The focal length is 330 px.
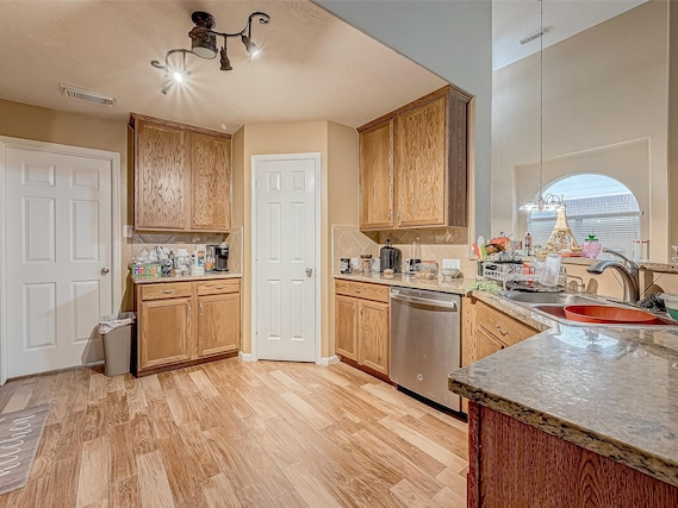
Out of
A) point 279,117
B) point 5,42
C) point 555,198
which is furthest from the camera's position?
point 555,198

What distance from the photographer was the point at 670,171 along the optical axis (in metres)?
2.62

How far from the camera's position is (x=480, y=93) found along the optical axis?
9.66ft

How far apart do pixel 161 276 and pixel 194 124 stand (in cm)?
159

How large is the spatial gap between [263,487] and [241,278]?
2145 millimetres

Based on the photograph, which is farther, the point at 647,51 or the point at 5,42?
the point at 647,51

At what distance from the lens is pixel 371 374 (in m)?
3.06

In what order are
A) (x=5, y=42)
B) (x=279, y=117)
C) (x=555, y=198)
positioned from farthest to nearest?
1. (x=555, y=198)
2. (x=279, y=117)
3. (x=5, y=42)

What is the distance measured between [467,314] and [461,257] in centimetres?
89

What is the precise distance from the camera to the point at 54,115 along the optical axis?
3051 mm

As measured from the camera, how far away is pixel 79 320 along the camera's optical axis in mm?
3175

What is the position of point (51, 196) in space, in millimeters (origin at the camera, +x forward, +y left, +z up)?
(3041, 2646, 526)

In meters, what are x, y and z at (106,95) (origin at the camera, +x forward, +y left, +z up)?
(2.76, 1.94, 1.32)

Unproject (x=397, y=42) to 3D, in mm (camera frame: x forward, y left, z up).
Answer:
(2217, -384, 1403)

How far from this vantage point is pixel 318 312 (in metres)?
3.32

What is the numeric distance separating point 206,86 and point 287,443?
2.66m

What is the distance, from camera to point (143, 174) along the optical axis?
322 cm

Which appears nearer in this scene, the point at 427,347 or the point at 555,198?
the point at 427,347

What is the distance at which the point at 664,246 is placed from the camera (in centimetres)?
347

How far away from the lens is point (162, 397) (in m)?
2.58

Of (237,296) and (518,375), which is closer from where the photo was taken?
(518,375)

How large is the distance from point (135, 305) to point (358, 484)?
254 cm

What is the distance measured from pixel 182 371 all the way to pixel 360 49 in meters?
3.07
